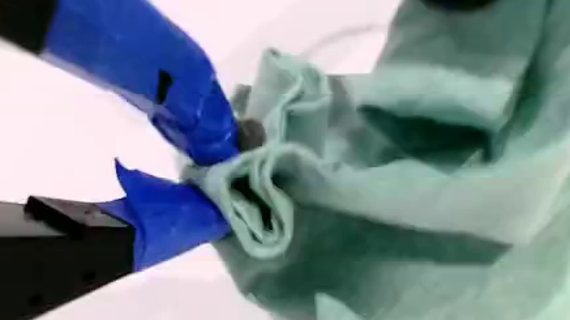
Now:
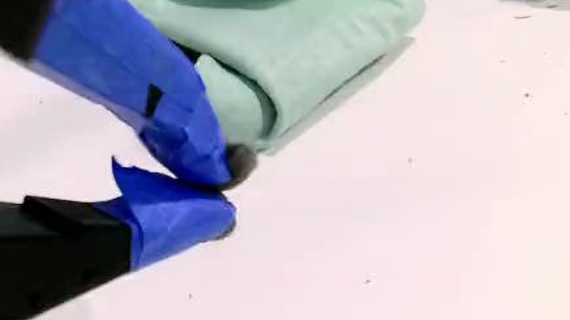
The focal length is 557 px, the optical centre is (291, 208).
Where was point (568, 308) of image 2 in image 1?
out of view
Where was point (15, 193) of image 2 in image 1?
out of view
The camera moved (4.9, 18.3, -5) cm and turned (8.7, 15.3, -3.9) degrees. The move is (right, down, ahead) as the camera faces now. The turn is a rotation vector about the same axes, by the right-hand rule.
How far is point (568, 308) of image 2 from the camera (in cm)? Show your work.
In image 1: out of view, so can't triangulate
Depth ~ 20.6 cm
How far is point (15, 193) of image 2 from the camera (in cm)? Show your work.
In image 1: out of view, so can't triangulate
Depth ~ 26.4 cm
